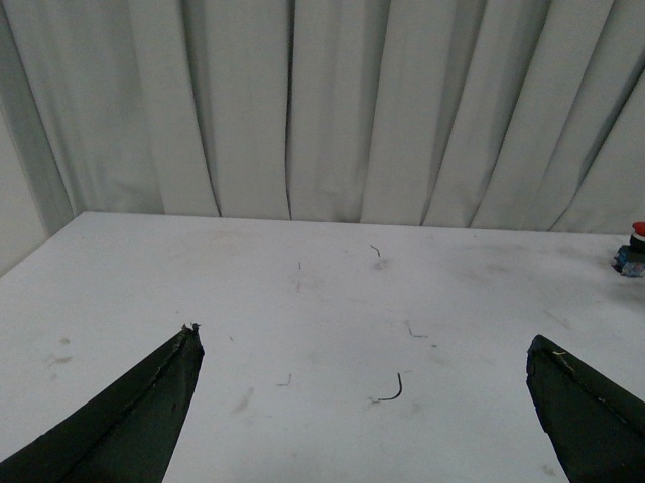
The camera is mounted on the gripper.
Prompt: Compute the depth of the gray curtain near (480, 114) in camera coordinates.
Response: 22.8in

